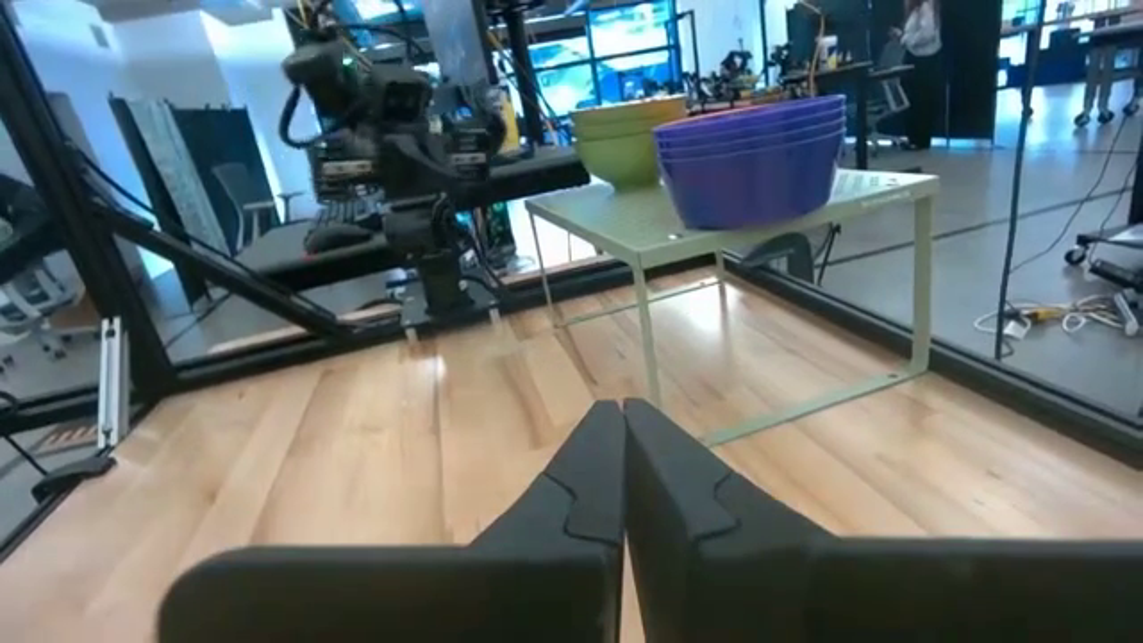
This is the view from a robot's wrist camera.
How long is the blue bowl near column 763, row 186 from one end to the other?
97 millimeters
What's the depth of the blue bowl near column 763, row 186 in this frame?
337 millimeters
